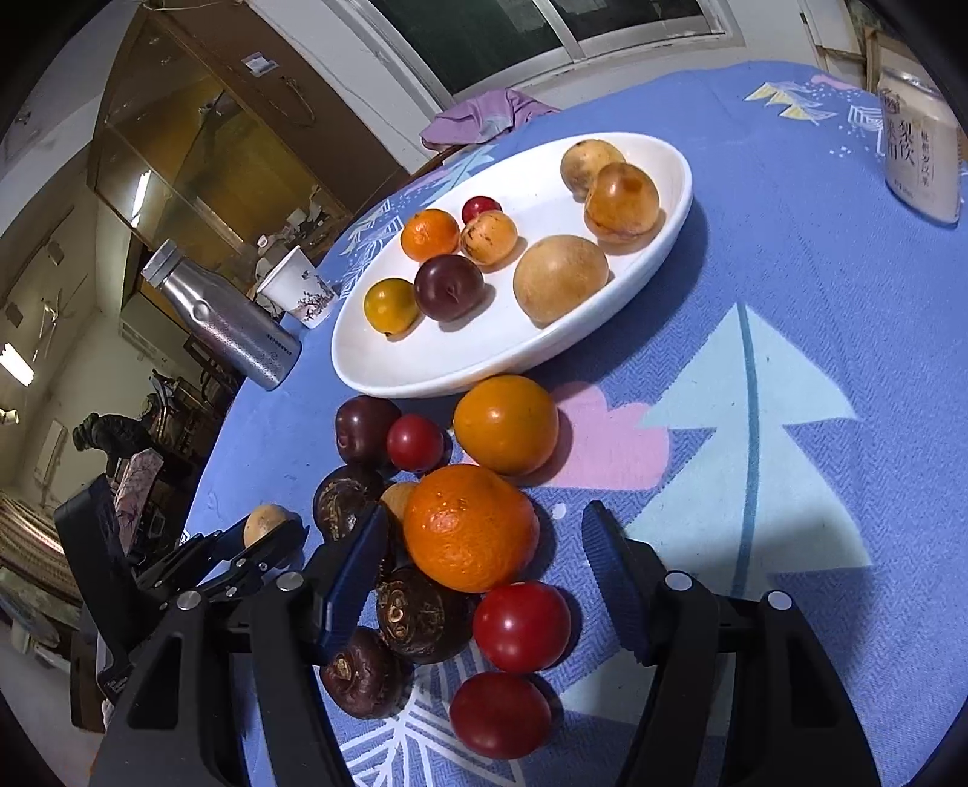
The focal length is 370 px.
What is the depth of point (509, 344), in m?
0.18
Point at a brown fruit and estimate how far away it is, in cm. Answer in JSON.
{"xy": [562, 269], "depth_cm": 14.4}
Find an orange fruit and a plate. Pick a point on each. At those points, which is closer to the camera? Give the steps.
Orange fruit: pixel (469, 525), depth ≈ 10.5 cm
Plate: pixel (435, 359), depth ≈ 20.8 cm
Depths: 10.5 < 20.8
Closer: orange fruit
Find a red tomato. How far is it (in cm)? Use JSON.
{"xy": [499, 714], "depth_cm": 7.9}
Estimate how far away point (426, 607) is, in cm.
11.6
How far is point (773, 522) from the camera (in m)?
0.09
